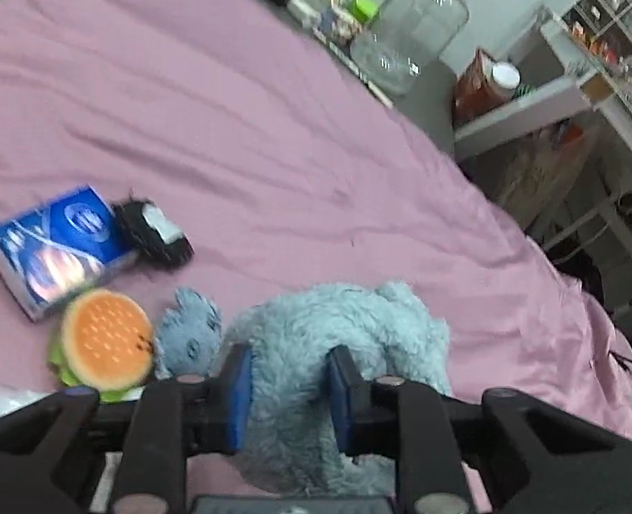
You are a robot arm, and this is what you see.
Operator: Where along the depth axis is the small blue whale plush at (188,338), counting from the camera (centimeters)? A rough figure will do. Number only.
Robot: 26
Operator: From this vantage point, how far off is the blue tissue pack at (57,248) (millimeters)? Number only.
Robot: 243
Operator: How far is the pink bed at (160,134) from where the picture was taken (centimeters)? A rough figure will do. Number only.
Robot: 36
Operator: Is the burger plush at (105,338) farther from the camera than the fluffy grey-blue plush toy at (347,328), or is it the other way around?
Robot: burger plush
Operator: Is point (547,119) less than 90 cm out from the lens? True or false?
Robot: True
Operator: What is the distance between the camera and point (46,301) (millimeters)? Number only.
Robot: 227
